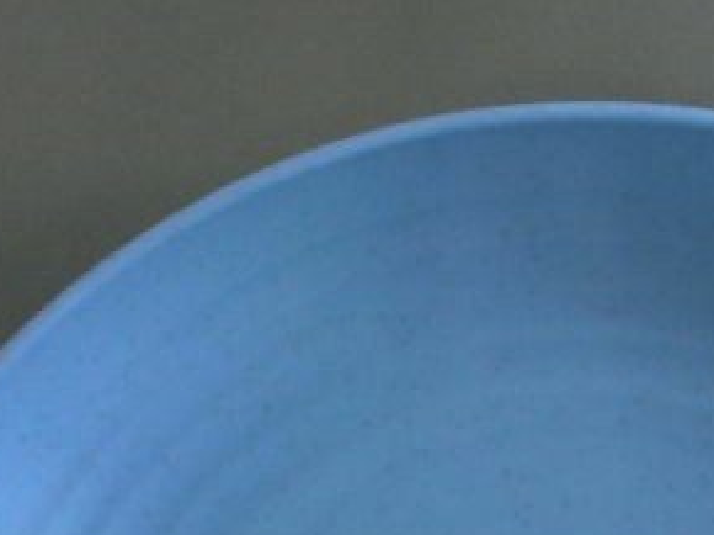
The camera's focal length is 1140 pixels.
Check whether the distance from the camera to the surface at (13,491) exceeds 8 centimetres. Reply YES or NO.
YES

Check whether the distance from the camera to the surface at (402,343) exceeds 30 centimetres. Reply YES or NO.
NO

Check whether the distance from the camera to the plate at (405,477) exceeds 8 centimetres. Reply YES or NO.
YES

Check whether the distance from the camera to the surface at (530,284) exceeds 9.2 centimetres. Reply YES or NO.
YES

